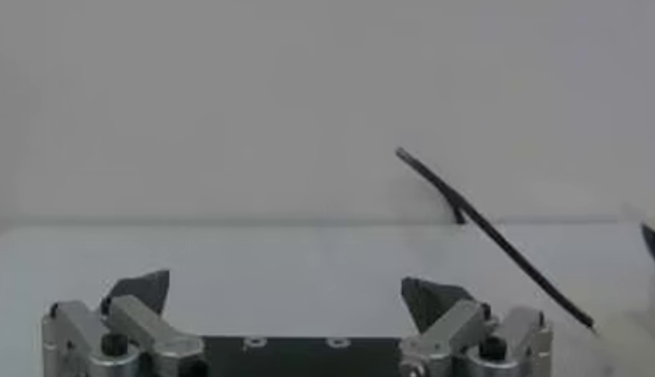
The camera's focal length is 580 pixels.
(1) The spot at pixel (x=110, y=30) or the spot at pixel (x=414, y=245), farther from camera? Use a full sentence.
Solution: Between the spot at pixel (x=110, y=30) and the spot at pixel (x=414, y=245), the greater distance from the camera belongs to the spot at pixel (x=414, y=245).
(2) Not the pixel distance, the real one: how far is the spot at pixel (x=110, y=30) from the spot at pixel (x=414, y=245)? Use a full sentence.
Solution: As the crow flies, the spot at pixel (x=110, y=30) to the spot at pixel (x=414, y=245) is 33 cm.
(3) Which one is more distant from the lens: the spot at pixel (x=472, y=37) or the spot at pixel (x=86, y=281)? Use a full sentence.
Solution: Comparing the spot at pixel (x=86, y=281) and the spot at pixel (x=472, y=37), the more distant object is the spot at pixel (x=472, y=37).
(4) Distance of the spot at pixel (x=86, y=281) relative to the spot at pixel (x=144, y=243)? Use a full sentence.
Solution: The spot at pixel (x=144, y=243) and the spot at pixel (x=86, y=281) are 7 cm apart.
(5) How far does the camera sit from the spot at pixel (x=530, y=102)? Use a full sentence.
Solution: From the look of it, the spot at pixel (x=530, y=102) is 56 cm from the camera.
(6) Depth estimate for the spot at pixel (x=627, y=56), please. Use a full sentence.
Solution: Relative to the camera, the spot at pixel (x=627, y=56) sits at a depth of 56 cm.
(7) Tell me if the spot at pixel (x=144, y=243) is beyond 94 cm from the camera.
Solution: Nope
